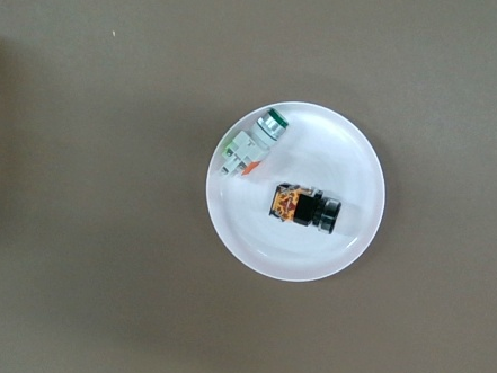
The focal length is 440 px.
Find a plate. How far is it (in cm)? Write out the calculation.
Pixel: (322, 152)
Endpoints: (295, 101), (295, 281)
Span in the image = 281 - 101 = 180 px
True span ≈ 18.5 cm
Distance from the camera = focal length · true span / span in the image = 440 · 18.5 / 180 = 45.2 cm
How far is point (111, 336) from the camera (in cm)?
53.1
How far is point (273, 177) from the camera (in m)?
0.458
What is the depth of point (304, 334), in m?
0.494
